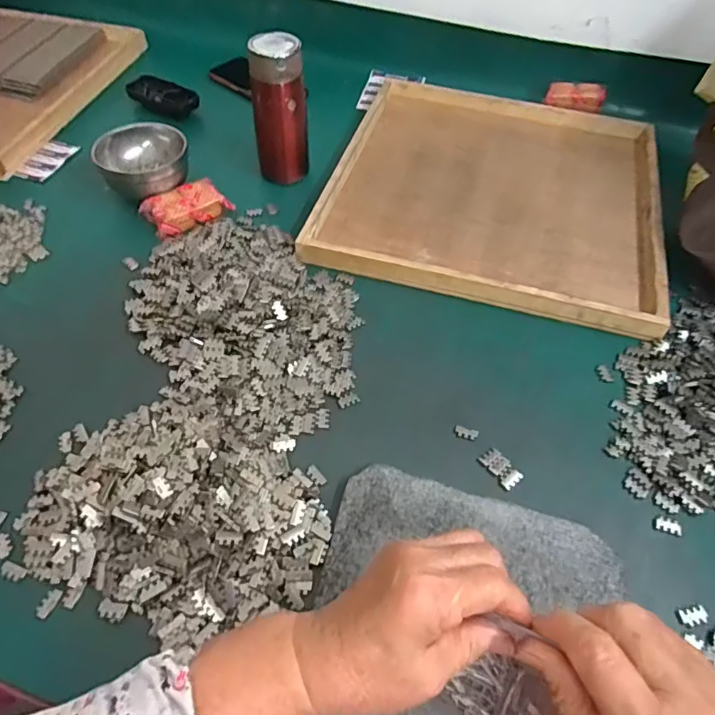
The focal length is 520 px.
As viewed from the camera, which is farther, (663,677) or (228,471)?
(228,471)

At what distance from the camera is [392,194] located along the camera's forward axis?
26.63 inches

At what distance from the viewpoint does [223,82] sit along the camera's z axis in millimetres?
859

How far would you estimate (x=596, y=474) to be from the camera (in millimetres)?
450

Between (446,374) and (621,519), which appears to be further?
(446,374)

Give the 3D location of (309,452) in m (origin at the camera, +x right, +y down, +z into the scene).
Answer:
(-0.042, 0.083, 0.456)

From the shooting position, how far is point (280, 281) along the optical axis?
0.561m

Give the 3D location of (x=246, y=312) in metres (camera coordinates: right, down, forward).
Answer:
(-0.112, -0.046, 0.527)

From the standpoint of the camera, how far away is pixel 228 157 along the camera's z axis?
0.738 metres

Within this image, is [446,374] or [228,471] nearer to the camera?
[228,471]

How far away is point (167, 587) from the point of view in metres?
0.376

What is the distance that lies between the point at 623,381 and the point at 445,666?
0.355m

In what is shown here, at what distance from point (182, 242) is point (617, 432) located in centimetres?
50.0

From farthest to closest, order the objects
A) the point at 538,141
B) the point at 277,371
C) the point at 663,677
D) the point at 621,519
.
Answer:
the point at 538,141, the point at 277,371, the point at 621,519, the point at 663,677

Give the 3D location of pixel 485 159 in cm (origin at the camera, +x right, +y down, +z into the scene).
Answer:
(17.6, -27.3, 71.8)

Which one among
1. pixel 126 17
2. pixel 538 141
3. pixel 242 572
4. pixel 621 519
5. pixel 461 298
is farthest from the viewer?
pixel 126 17

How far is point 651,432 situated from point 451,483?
0.193m

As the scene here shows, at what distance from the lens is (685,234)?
56.0 cm

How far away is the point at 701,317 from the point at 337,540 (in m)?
0.451

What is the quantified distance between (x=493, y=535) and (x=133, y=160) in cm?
60.5

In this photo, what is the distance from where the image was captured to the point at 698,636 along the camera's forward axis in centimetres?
37.5

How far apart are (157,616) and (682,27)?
3.007ft

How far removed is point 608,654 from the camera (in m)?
0.230
